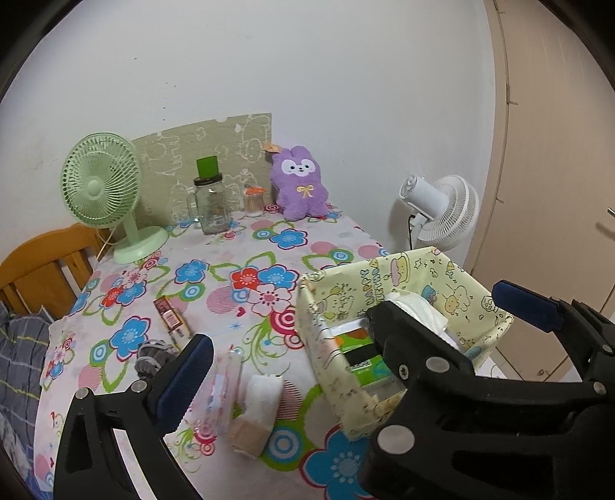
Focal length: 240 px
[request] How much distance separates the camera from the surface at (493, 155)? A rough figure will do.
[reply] 78 centimeters
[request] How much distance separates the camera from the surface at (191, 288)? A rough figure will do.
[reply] 37 centimeters
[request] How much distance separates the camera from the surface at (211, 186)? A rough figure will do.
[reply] 48 centimeters
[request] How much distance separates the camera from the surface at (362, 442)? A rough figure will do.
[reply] 18 centimeters
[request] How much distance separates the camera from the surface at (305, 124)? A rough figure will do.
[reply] 59 centimeters
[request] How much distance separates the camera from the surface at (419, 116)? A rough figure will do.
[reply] 66 centimeters
